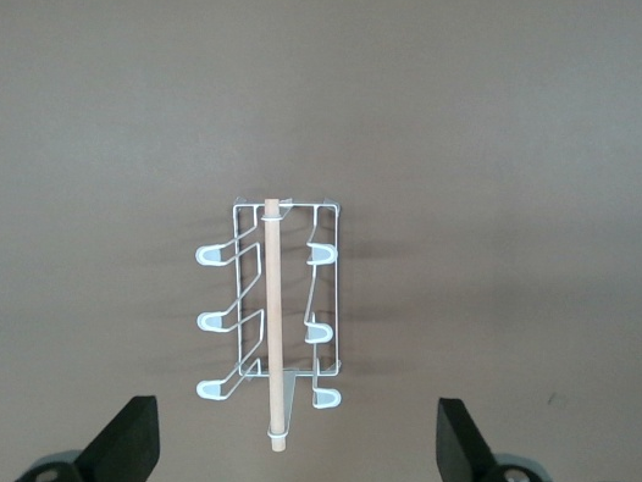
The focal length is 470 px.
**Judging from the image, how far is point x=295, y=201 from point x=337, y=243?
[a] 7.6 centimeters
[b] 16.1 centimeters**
[a] 7.6 centimeters

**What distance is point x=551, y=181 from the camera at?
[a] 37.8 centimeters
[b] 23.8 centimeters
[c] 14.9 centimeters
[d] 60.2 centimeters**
[d] 60.2 centimeters

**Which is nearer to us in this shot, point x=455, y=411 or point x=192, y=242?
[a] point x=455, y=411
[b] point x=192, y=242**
[a] point x=455, y=411

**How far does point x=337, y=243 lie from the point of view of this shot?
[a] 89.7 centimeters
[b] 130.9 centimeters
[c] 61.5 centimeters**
[c] 61.5 centimeters

